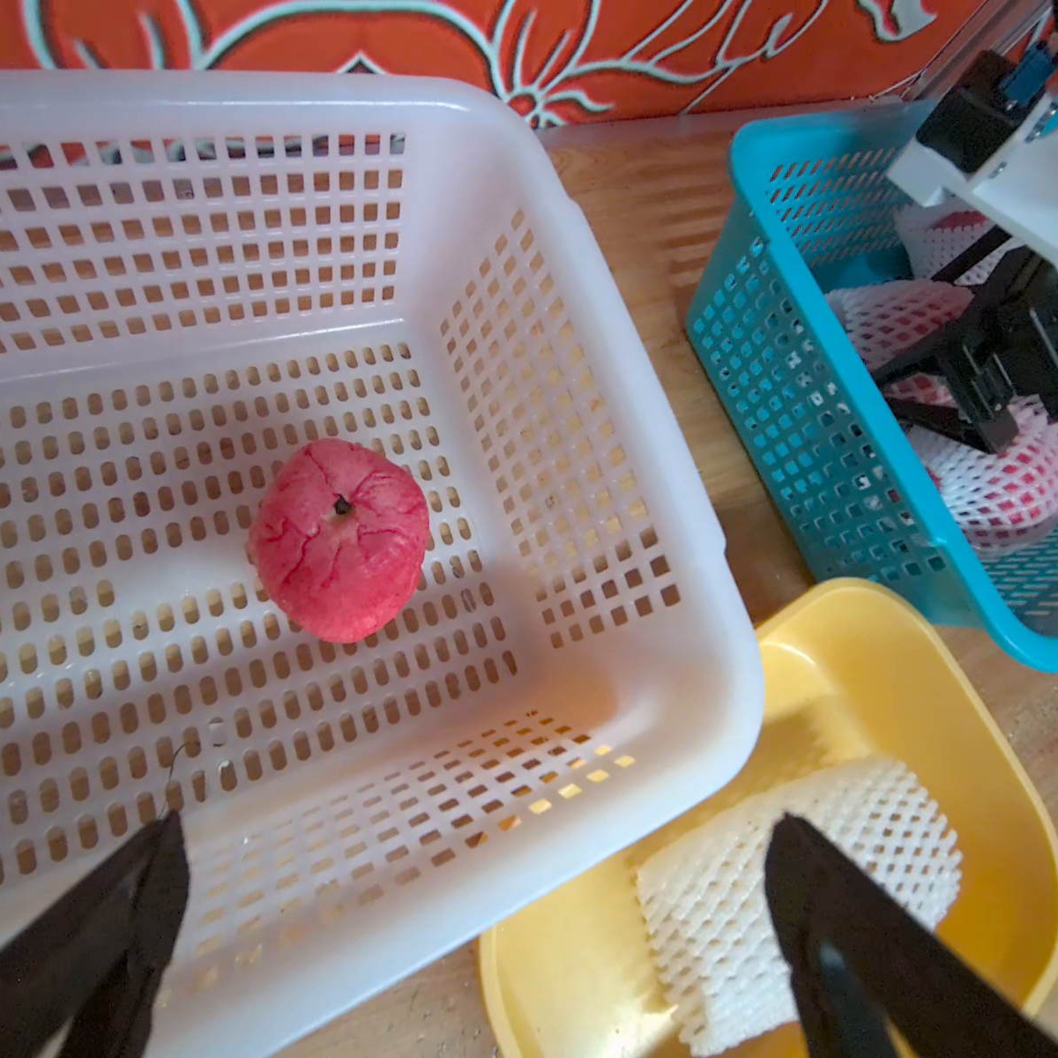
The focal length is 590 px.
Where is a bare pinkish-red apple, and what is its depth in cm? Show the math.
Location: (340, 531)
Opposite edges: (294, 620), (388, 460)
Span in pixels = √((388 - 294)² + (620 - 460)²) = 186 px
True span ≈ 6.3 cm
Depth = focal length × true span / span in pixels = 590 × 6.3 / 186 = 20.0 cm
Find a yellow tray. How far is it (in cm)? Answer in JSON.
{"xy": [869, 689], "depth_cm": 30.2}
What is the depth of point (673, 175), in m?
0.42
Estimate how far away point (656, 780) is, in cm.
17.4
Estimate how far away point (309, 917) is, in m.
0.15
